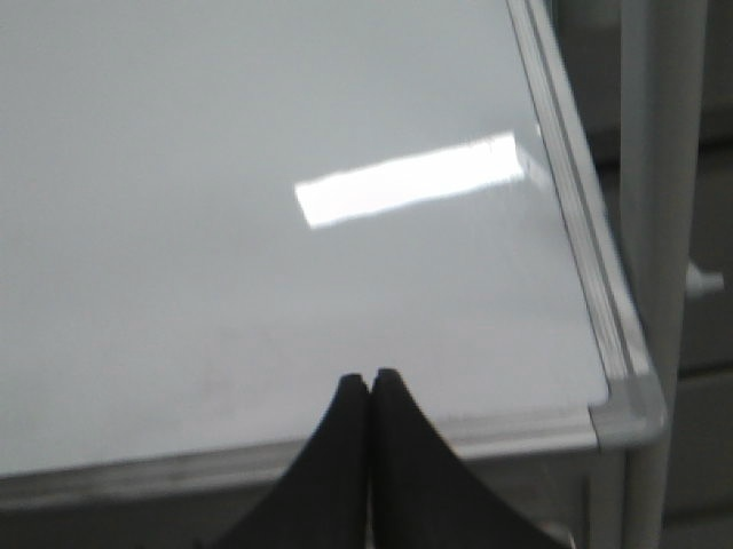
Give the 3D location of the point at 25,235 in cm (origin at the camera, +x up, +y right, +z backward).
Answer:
(1.5, -19.1, -31.3)

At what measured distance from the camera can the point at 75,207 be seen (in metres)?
0.31

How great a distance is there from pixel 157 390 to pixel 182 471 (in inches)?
1.64

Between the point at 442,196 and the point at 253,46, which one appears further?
the point at 253,46

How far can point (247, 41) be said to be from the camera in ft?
1.09

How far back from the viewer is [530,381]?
0.26 meters

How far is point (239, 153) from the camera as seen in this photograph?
0.31 m

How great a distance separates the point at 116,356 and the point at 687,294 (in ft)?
0.90

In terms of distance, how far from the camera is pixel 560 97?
11.87 inches

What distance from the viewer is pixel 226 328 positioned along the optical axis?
286 millimetres

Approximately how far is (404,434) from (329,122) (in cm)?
24.8

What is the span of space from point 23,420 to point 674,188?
318 mm

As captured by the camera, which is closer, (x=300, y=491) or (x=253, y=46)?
(x=300, y=491)

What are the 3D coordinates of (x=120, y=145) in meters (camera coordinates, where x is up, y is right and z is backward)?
(0.067, -0.143, -0.322)

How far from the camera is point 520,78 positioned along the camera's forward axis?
30.6cm

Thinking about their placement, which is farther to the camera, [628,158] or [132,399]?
[132,399]

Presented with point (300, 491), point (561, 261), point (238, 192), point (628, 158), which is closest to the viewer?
point (300, 491)

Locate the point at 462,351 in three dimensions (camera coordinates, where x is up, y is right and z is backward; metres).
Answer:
(-0.042, 0.043, -0.266)

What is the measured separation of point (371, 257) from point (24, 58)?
25.5cm

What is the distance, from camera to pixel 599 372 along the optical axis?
0.25 meters

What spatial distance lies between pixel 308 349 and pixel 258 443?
0.05 metres

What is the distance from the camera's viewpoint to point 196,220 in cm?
30.4

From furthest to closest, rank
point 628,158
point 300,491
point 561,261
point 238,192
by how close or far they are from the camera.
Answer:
point 238,192 → point 561,261 → point 628,158 → point 300,491
